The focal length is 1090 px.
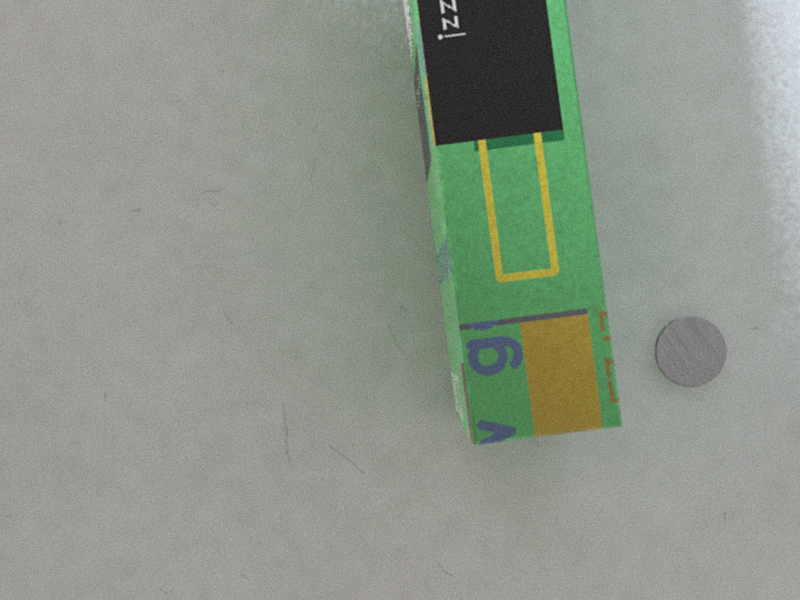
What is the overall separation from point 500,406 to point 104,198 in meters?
0.158

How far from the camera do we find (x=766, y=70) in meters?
0.354

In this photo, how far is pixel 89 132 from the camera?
35.4 centimetres

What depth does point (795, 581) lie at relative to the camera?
0.350 metres

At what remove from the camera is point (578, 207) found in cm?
27.0

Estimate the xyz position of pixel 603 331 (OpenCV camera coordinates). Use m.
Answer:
(0.050, 0.008, 0.269)

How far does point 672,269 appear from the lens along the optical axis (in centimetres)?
35.3

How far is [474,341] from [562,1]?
0.087 metres

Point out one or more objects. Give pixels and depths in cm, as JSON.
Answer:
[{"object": "coin", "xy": [690, 351], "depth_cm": 35.0}]

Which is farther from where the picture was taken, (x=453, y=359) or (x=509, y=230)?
(x=453, y=359)

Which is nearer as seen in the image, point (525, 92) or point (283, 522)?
point (525, 92)

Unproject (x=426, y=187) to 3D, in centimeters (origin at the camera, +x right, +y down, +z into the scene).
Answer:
(0.9, -3.6, 35.3)

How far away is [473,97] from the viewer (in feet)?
0.888

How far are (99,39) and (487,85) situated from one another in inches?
5.86

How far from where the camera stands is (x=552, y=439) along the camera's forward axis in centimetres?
35.1

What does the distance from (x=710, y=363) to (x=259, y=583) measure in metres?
0.160

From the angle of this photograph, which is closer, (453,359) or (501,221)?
(501,221)

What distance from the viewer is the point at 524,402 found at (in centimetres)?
26.9
